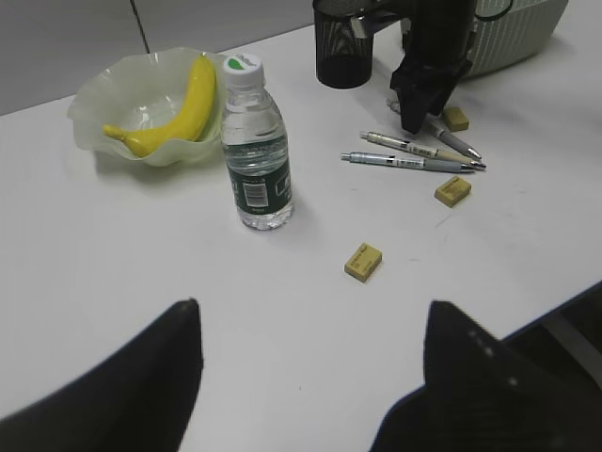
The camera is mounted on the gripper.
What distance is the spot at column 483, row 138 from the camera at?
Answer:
0.540m.
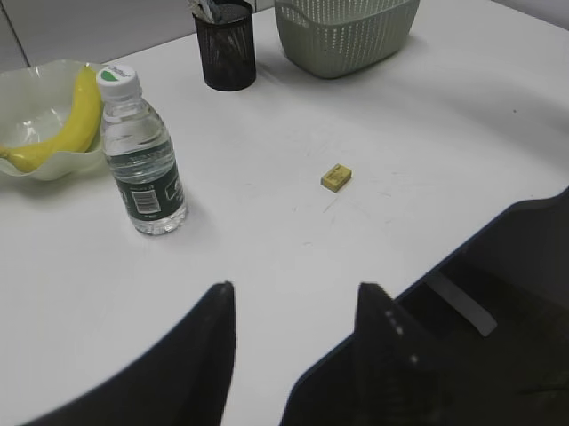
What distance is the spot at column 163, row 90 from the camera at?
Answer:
0.635m.
